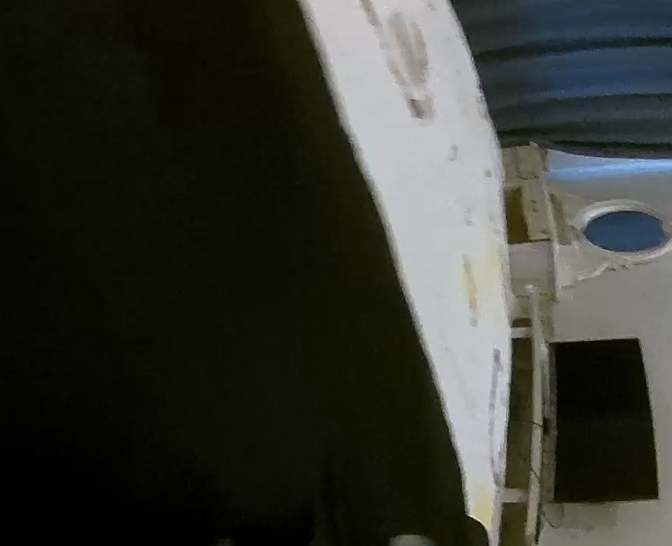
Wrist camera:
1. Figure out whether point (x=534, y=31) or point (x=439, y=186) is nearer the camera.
Point (x=439, y=186).
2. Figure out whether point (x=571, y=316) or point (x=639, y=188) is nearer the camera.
Point (x=571, y=316).
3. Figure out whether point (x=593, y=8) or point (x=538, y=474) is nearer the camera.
Point (x=538, y=474).
